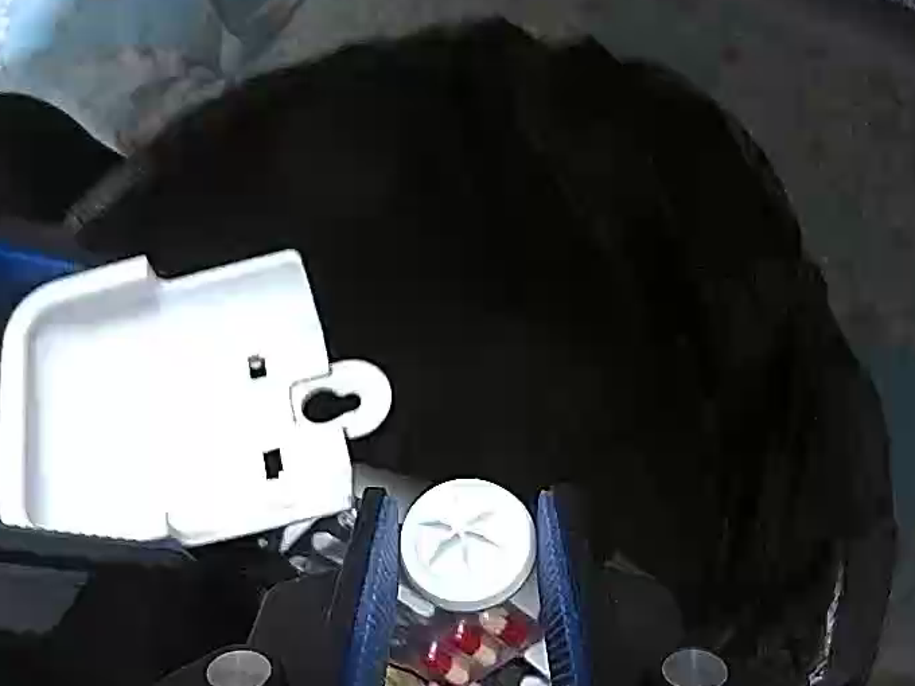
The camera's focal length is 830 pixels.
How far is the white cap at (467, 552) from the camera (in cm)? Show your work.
Physical size: about 2.0 cm
Edges: (467, 479), (467, 611)
Size in pixels = 611 - 479 = 132 px
Depth = focal length * physical size / size in pixels = 830 * 2.0 / 132 = 12.6 cm
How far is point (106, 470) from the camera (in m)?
0.130
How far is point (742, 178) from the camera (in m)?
0.170
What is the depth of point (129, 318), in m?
0.148
